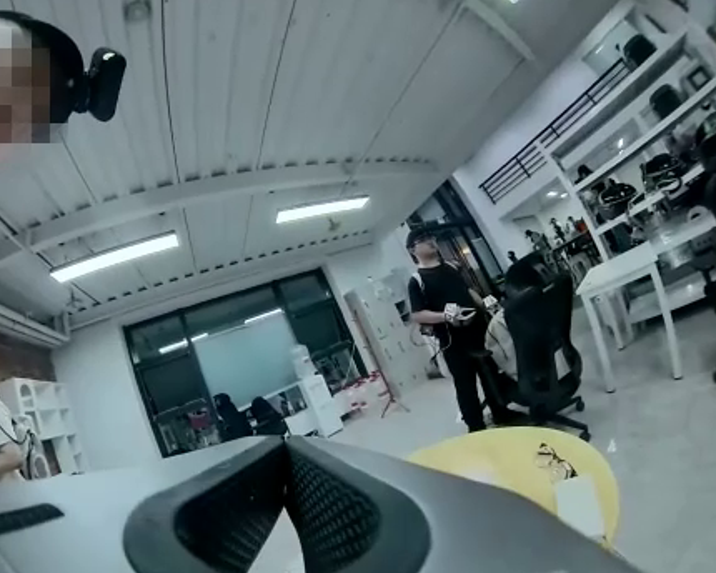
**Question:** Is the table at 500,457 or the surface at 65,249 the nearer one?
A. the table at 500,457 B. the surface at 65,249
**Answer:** A. the table at 500,457

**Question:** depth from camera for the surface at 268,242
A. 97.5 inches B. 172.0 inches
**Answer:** B. 172.0 inches

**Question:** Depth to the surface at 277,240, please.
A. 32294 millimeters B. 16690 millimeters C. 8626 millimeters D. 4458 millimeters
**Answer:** D. 4458 millimeters

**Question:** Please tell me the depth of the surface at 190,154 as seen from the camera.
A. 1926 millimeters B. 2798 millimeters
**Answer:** A. 1926 millimeters

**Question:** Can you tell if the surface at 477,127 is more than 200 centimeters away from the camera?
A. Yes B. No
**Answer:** A. Yes

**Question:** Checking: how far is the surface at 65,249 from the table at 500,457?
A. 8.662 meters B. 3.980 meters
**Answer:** B. 3.980 meters

